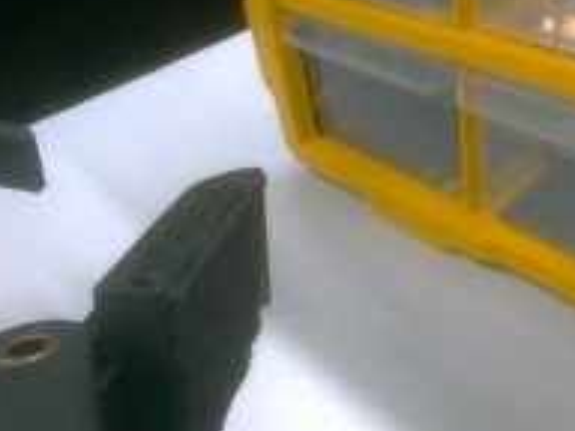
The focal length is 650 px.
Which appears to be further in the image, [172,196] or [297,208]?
[172,196]

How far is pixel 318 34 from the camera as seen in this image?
12.80 inches

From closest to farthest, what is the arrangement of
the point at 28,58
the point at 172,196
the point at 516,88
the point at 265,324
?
1. the point at 516,88
2. the point at 265,324
3. the point at 172,196
4. the point at 28,58

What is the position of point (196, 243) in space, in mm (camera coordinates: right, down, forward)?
(-10, 3, 80)

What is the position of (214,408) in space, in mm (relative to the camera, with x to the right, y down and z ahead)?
(-8, 23, 82)

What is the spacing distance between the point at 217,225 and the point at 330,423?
20.4 cm

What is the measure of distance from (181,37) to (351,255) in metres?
0.314

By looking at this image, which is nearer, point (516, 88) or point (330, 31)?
point (516, 88)

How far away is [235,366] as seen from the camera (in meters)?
0.088

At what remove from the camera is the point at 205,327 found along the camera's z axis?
0.078m

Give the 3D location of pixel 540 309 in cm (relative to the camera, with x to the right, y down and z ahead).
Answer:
(11.4, 4.3, 28.5)

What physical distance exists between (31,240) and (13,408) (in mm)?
363

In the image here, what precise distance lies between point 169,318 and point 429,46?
22.3 centimetres

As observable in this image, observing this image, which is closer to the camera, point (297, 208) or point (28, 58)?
point (297, 208)

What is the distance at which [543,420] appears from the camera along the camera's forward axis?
0.245 metres

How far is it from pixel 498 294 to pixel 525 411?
61mm

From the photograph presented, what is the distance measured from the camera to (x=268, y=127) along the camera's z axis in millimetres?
453

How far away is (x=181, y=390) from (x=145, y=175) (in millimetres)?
373

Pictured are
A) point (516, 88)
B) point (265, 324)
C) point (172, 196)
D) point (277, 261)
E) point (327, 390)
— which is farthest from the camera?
point (172, 196)

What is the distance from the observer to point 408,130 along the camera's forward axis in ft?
1.061

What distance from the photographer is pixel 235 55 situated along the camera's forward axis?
21.77 inches

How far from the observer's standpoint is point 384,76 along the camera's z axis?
29.1 centimetres

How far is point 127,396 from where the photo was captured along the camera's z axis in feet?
0.244
